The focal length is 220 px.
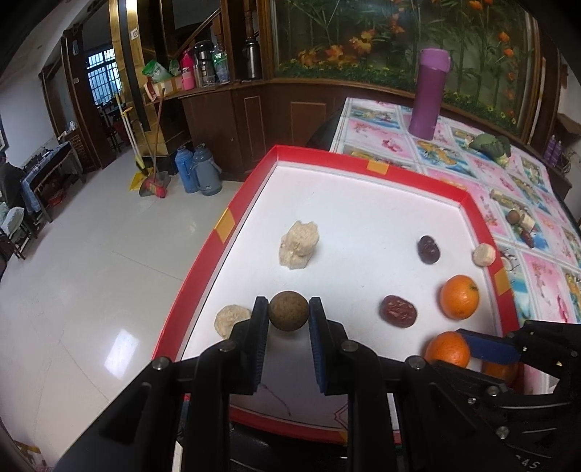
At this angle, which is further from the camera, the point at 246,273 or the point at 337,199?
the point at 337,199

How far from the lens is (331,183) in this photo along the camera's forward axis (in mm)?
246

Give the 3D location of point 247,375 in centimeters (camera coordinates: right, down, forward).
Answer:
(-1.5, 4.7, 6.9)

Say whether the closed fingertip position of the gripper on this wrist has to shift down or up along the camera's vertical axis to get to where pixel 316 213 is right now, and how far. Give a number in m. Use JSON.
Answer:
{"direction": "up", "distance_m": 0.065}

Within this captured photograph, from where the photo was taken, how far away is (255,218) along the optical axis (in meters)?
0.207

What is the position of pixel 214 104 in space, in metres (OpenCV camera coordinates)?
(-0.480, -0.909, 1.183)

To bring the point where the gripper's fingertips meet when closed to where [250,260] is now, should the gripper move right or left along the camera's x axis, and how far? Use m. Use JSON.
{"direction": "left", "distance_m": 0.030}

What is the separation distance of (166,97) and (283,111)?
917 mm

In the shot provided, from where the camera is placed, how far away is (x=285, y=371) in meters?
0.122

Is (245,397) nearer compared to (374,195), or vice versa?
(245,397)

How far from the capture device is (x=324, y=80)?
1.043 metres

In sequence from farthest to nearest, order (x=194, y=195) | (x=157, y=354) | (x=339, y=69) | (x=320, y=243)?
(x=194, y=195) > (x=339, y=69) > (x=320, y=243) > (x=157, y=354)

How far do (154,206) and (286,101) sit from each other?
1.258m

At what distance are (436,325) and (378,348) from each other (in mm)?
53

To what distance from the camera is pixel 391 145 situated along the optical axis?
13.91 inches

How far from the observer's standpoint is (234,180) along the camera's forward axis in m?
1.640

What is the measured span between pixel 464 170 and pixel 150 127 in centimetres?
211.4

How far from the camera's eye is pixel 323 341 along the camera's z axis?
8.2cm

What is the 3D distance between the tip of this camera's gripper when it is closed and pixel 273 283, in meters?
0.034

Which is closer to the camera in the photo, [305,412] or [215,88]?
[305,412]

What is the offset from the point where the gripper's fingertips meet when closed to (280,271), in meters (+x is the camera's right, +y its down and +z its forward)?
(-0.005, -0.015, 0.039)

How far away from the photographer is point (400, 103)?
0.989 metres

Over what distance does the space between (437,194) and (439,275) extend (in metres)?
0.129

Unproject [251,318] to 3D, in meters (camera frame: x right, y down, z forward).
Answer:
(-0.017, 0.034, 0.099)

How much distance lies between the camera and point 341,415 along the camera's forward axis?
0.335 feet

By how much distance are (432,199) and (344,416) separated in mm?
260

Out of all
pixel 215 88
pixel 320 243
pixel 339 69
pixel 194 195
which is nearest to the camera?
pixel 320 243
